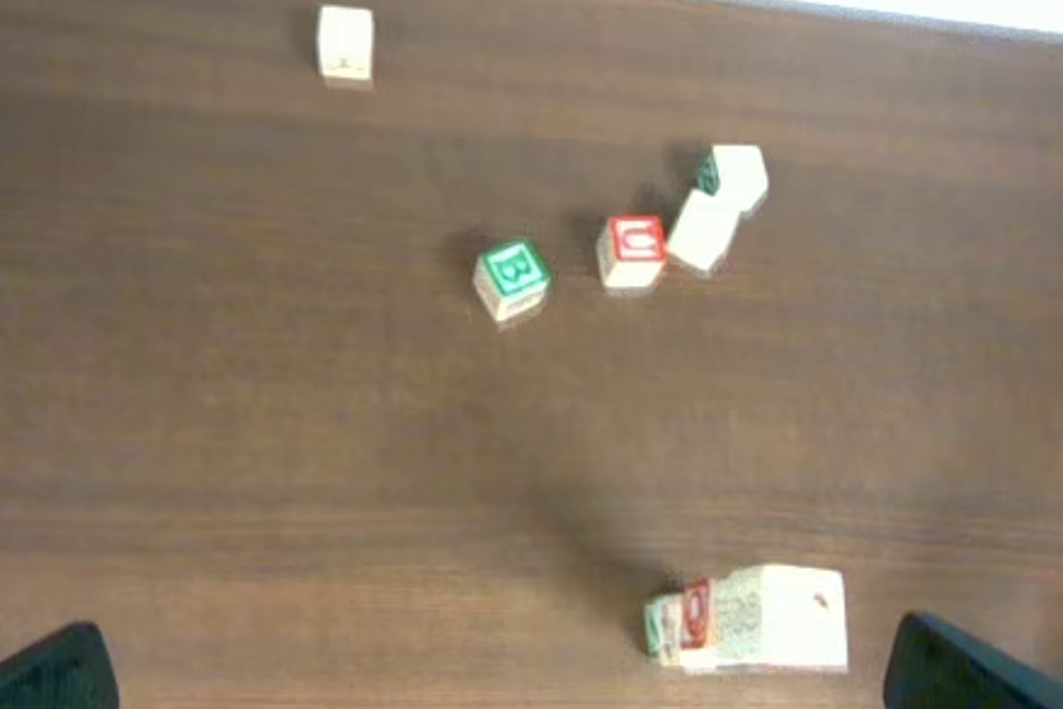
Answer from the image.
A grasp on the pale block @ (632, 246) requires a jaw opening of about 1.5 in.
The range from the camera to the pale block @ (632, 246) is 17.8 in.
